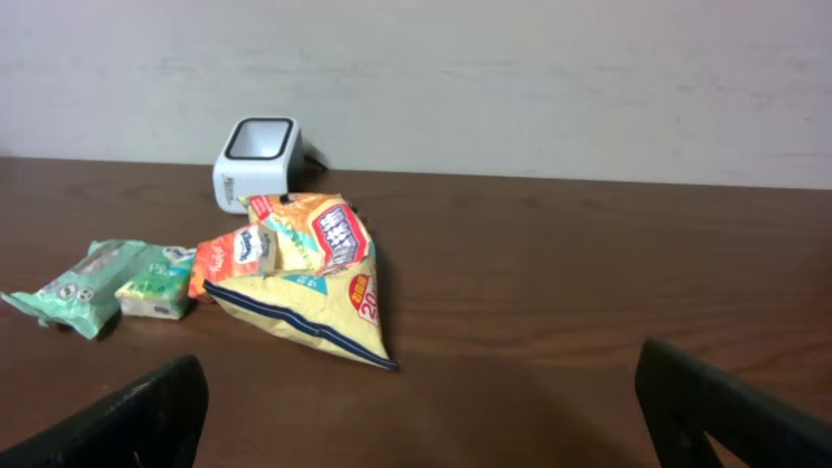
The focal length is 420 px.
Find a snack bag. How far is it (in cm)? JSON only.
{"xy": [235, 255], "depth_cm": 34.9}
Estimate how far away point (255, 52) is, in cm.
55.2
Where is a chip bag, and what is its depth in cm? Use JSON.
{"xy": [310, 303], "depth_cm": 27.8}
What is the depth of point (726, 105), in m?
0.520
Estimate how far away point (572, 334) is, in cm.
33.7
